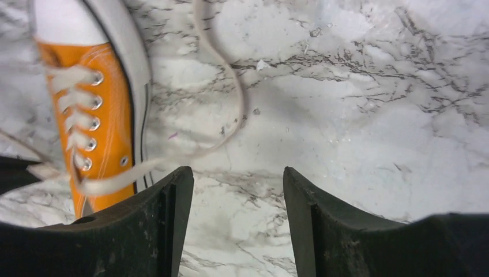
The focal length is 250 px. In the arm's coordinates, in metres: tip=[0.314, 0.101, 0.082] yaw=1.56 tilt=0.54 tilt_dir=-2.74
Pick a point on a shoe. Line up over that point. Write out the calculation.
Shoe: at (87, 38)
Going straight down, the gripper lands at: (259, 132)
Error right in the image ≈ -0.108 m
Error up in the image ≈ 0.075 m
Image right, in the arm's axes = (cos(yaw), sin(yaw)) = (cos(1.56), sin(1.56)) = (0.011, 1.000)
Image up, in the arm's axes = (-sin(yaw), cos(yaw)) = (-1.000, 0.011)
Move = error right × image right + error up × image up = -0.108 × (0.011, 1.000) + 0.075 × (-1.000, 0.011) = (-0.076, -0.107) m
New position = tip + move = (0.314, 0.101) + (-0.076, -0.107) = (0.238, -0.006) m
Distance to move = √((-0.076)² + (-0.107)²) = 0.131 m
Lined up before the move (within 0.02 m)? 0.131 ≥ 0.02, so no
